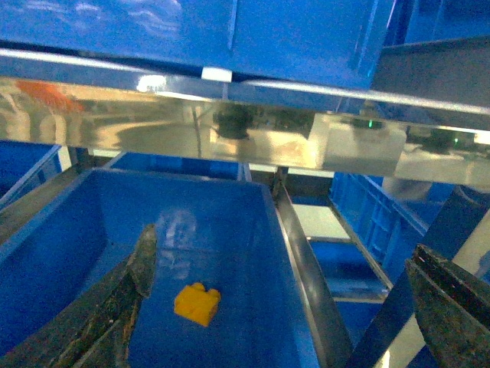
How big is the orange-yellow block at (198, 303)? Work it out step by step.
Actual size ≈ 6.7 cm
Edge pixels: (179, 294), (216, 311)
Size in pixels = √((216 - 179)² + (311 - 294)²) = 41 px
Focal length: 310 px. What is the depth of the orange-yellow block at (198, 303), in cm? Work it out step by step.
Depth = focal length · actual size / size in pixels = 310 · 6.7 / 41 = 50.7 cm
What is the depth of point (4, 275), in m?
0.353
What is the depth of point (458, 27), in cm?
39.8
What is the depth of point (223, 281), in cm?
59.7
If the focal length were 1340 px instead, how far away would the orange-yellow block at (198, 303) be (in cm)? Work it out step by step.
Depth = focal length · actual size / size in pixels = 1340 · 6.7 / 41 = 219.0 cm
